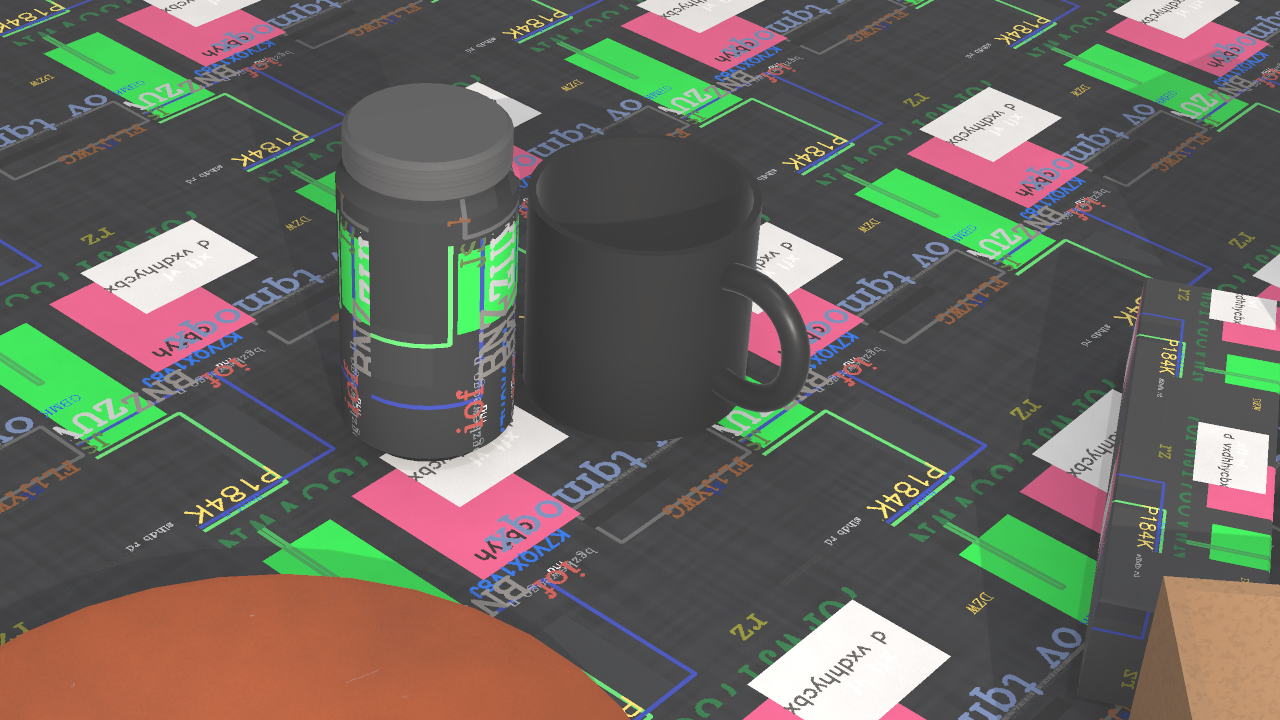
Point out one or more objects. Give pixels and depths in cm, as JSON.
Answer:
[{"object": "jar", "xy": [427, 270], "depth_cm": 74.5}]

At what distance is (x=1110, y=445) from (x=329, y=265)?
0.30m

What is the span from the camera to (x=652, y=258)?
0.77m

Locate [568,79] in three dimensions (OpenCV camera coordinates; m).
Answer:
(-0.032, -0.125, 1.028)

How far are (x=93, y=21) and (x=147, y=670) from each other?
0.45 m

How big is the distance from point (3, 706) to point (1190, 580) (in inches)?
13.55

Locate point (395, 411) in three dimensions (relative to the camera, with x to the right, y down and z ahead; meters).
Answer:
(-0.083, 0.017, 0.780)

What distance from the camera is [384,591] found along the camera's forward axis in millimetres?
714

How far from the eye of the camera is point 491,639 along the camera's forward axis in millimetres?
700

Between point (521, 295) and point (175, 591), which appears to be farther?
point (521, 295)

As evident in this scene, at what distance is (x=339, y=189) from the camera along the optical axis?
749mm

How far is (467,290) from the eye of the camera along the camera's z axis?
2.475ft

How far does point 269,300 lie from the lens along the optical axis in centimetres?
87.4

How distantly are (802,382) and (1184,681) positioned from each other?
20.5cm

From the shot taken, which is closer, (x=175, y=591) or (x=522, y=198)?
(x=175, y=591)

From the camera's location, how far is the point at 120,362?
2.743 feet

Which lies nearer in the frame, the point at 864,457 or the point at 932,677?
the point at 932,677

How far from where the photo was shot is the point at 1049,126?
1016 millimetres
